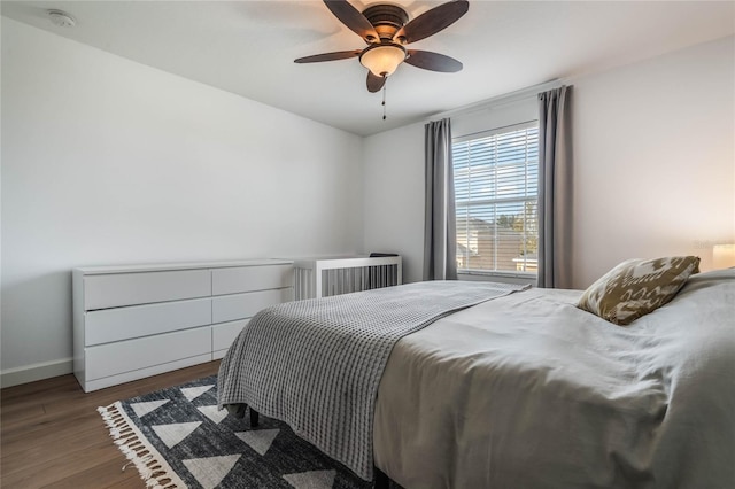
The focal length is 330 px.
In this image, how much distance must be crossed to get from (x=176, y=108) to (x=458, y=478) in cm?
344

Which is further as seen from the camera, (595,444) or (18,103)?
(18,103)

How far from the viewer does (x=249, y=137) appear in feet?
11.7

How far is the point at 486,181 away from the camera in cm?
362

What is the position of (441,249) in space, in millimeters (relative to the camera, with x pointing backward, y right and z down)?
(-3762, 832, 58)

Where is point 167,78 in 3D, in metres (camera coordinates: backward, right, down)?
(-2.96, -1.77, -1.46)

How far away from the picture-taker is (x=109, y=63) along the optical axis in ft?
8.70

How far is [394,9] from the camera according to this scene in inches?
79.0

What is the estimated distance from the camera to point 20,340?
2.34m

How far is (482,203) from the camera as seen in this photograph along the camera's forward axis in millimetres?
3648

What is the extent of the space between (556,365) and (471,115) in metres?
3.36

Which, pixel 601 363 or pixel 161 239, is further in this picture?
pixel 161 239

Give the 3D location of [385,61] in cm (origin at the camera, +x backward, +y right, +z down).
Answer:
(-206, 11, -113)

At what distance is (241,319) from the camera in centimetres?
301

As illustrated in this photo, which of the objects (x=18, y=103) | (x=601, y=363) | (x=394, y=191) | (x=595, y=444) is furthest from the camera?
(x=394, y=191)

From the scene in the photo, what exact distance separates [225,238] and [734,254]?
3.90 m

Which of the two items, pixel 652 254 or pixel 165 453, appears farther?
pixel 652 254

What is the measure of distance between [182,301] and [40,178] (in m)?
1.28

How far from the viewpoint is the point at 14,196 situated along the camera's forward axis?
2279mm

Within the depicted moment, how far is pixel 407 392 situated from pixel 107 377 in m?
2.33

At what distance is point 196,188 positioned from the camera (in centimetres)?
318

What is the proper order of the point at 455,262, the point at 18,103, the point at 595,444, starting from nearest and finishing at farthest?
1. the point at 595,444
2. the point at 18,103
3. the point at 455,262

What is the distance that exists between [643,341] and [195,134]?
11.5ft
